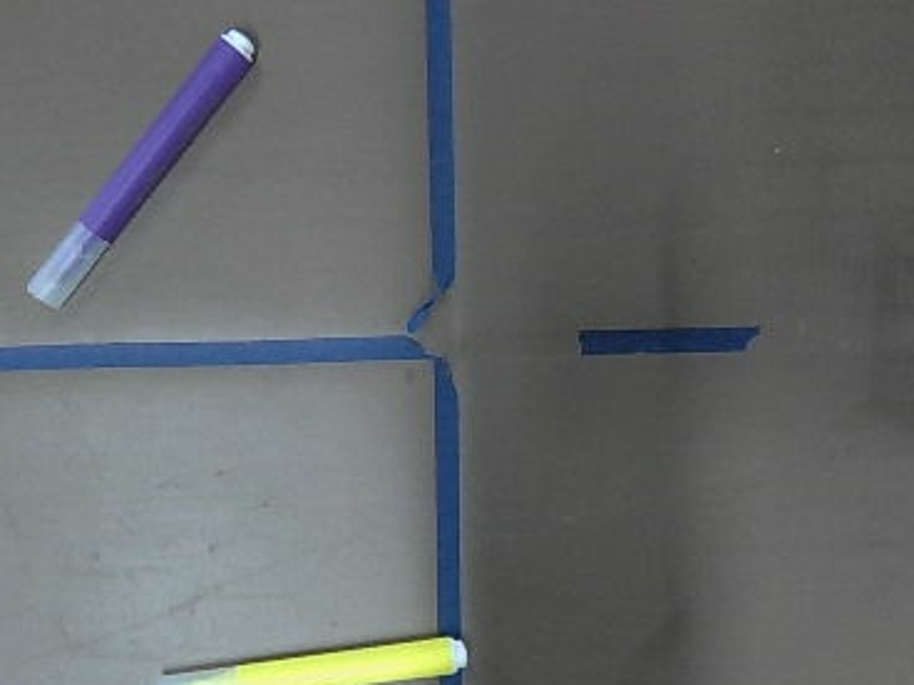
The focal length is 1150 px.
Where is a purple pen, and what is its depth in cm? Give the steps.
Location: (229, 58)
Edges: (40, 298), (248, 35)
Apparent size = sqrt((248 - 40)**2 + (298 - 35)**2) = 335 px
Physical size ~ 13.5 cm
Depth = focal length * physical size / apparent size = 1150 * 13.5 / 335 = 46.3 cm
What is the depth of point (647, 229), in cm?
46.8
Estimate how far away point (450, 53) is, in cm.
45.8
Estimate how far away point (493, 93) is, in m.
0.460
